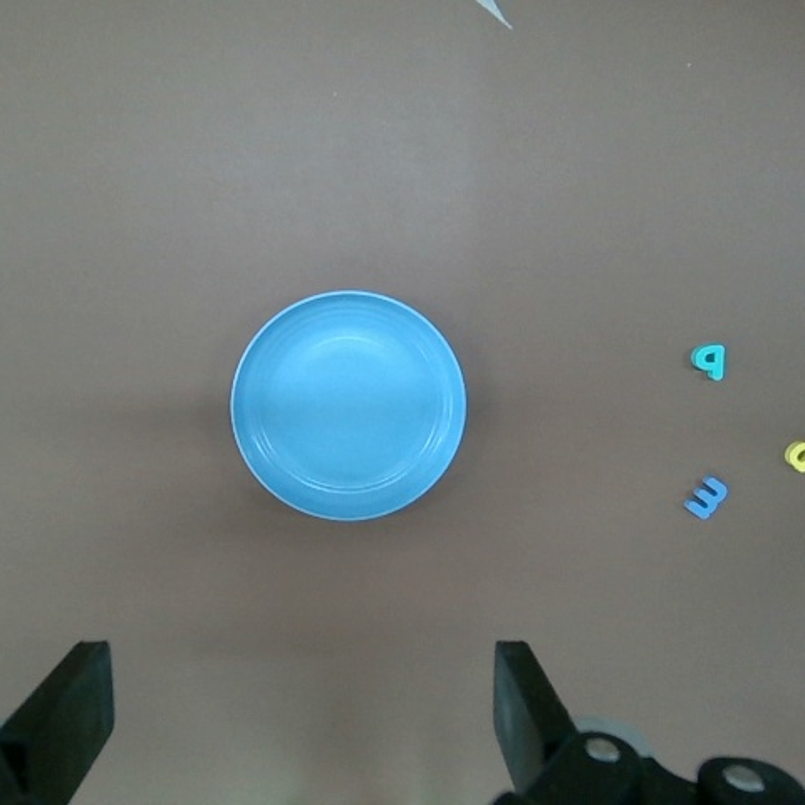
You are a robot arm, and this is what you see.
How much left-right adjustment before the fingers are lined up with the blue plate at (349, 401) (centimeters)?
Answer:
1.3 centimeters to the right
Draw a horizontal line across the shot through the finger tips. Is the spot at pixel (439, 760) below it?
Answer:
yes
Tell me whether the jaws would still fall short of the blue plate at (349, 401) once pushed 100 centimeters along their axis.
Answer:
no
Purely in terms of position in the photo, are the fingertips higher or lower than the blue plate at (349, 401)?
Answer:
lower
